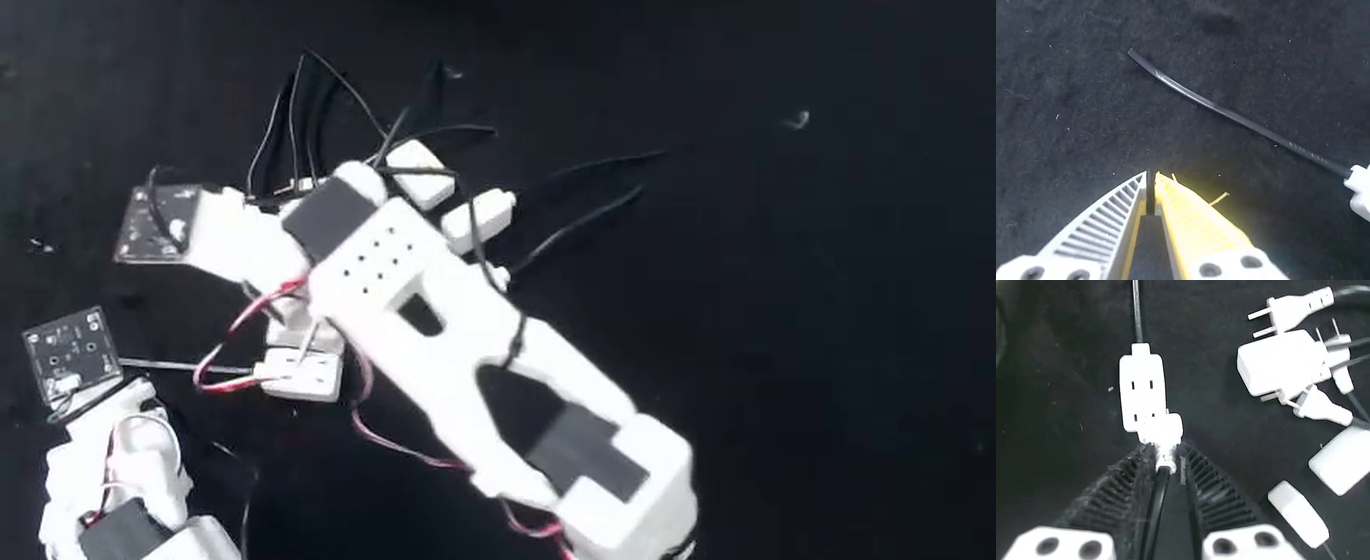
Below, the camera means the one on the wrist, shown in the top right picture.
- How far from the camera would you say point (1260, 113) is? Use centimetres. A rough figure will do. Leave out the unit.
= 13
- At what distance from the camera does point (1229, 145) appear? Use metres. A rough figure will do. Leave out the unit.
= 0.13
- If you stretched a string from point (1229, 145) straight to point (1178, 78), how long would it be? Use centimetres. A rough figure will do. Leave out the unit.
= 4
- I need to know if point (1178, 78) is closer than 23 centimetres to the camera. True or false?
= true
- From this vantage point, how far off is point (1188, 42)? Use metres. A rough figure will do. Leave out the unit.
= 0.15
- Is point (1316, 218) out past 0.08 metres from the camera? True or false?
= true
